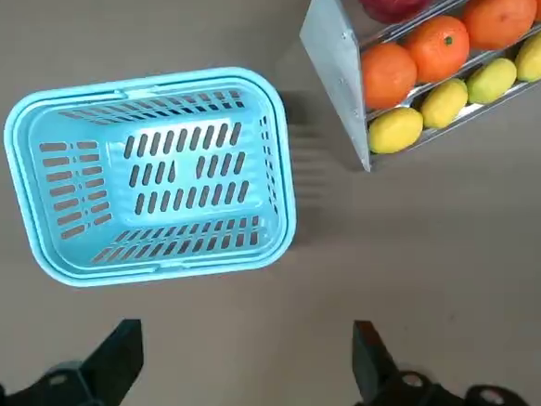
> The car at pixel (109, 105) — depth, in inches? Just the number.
No car in this image.
> At which pixel can you see any basket, and how far away, in inches?
(281, 167), 16.4 inches
> How far is the surface at (96, 27) away from the surface at (351, 64), in inches? Just the number.
16.1
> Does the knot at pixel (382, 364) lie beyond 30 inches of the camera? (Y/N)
Knot not found.
> Estimate depth: the surface at (534, 155). In inches, please. Just the number.
23.0
